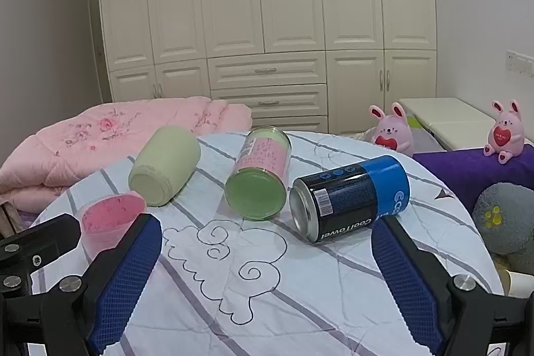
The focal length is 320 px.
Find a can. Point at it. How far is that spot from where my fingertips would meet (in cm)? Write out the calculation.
Where the fingertips would meet: at (268, 223), depth ≈ 12.9 cm
Can: at (349, 198), depth ≈ 28.1 cm
Forward = object depth - fingertip depth = 28.1 - 12.9 = 15.2 cm
Right of the fingertips ≈ 7.5 cm
Down from the fingertips ≈ 2.1 cm
Total distance = √(forward² + right² + down²) = √(15.2² + 7.5² + 2.1²) = 17.1 cm
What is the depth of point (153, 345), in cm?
18.4
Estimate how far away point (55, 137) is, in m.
1.075
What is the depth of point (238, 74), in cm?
211.3
